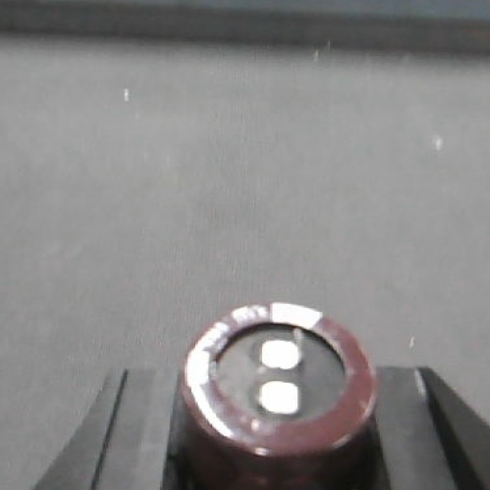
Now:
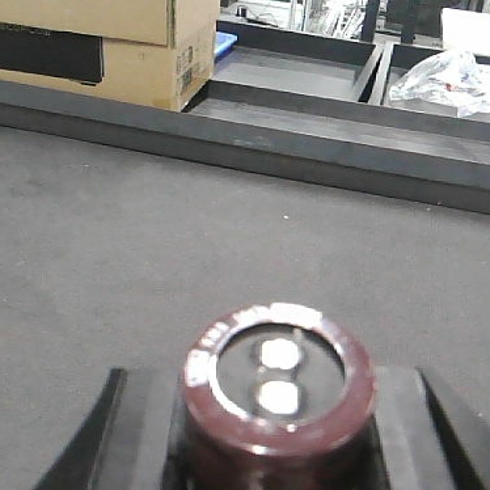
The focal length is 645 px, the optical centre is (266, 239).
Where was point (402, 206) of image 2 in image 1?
[282, 56]
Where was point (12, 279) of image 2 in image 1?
out of view
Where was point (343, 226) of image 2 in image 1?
[207, 95]
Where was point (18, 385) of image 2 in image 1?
out of view
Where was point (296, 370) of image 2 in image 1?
moved
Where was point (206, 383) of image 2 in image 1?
moved
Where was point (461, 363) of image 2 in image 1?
[380, 269]
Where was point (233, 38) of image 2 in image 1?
out of view
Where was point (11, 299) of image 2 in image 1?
out of view
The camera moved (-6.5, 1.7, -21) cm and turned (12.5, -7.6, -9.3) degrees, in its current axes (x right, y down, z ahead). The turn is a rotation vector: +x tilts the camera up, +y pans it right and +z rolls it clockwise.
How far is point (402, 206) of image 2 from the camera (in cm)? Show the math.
In image 1: (282, 56)
Lens distortion: small
Corrected for the turn = (282, 56) rotated by (-12.5, 7.6, 9.3) degrees = (384, 211)
Parallax in x = 384 - 402 = -18 px
Pixels from centre = 384 - 266 = 118 px
Depth = (focal length × move right - pixels from centre × move ahead) / parallax = (645 × (-6.5) - 118 × (-21)) / (-18) = (-4192.5 - (-2478)) / (-18) = -1714.5 / (-18) = 95.2 cm
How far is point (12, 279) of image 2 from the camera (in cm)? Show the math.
In image 1: out of view, so can't triangulate
Estimated depth ≈ 70.7 cm
